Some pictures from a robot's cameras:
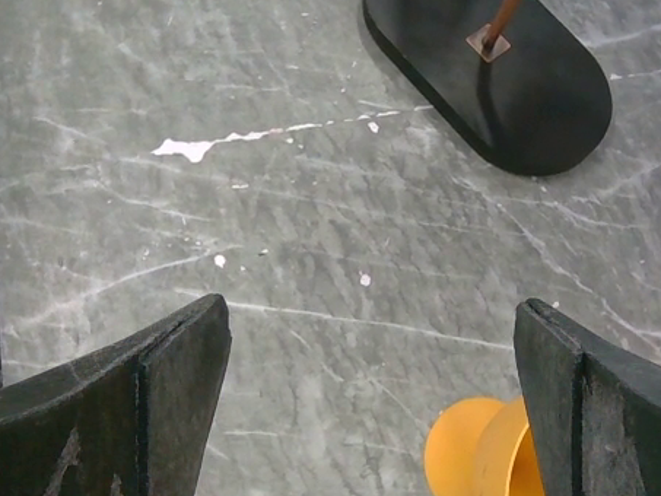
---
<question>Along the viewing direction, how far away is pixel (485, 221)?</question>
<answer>It's 393 mm away.</answer>
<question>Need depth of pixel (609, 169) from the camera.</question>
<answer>407 mm, roughly.</answer>
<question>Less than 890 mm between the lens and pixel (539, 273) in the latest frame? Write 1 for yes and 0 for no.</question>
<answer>1</answer>
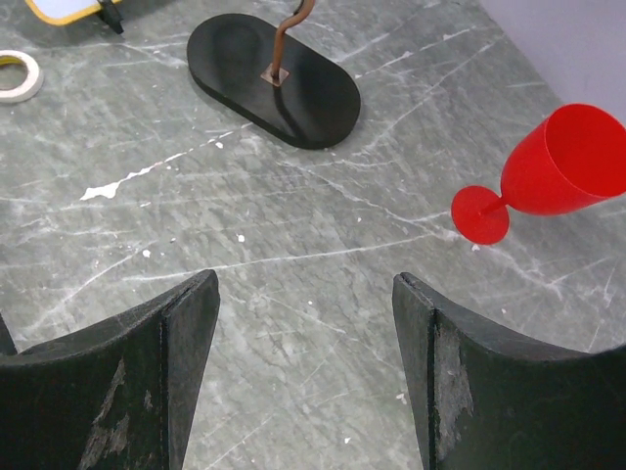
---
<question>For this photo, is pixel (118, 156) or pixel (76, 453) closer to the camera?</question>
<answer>It looks like pixel (76, 453) is nearer.</answer>
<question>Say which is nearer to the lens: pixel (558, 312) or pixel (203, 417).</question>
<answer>pixel (203, 417)</answer>
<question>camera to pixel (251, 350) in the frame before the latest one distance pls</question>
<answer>I'd say 365 mm.</answer>
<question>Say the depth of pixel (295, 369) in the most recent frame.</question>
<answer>I'd say 374 mm.</answer>
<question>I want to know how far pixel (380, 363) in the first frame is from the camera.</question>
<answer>Pixel (380, 363) in the first frame sits about 364 mm away.</answer>
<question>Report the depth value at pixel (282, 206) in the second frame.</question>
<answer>It's roughly 422 mm from the lens.</answer>
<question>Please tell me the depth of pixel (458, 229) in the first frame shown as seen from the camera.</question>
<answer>The camera is 390 mm from pixel (458, 229) in the first frame shown.</answer>
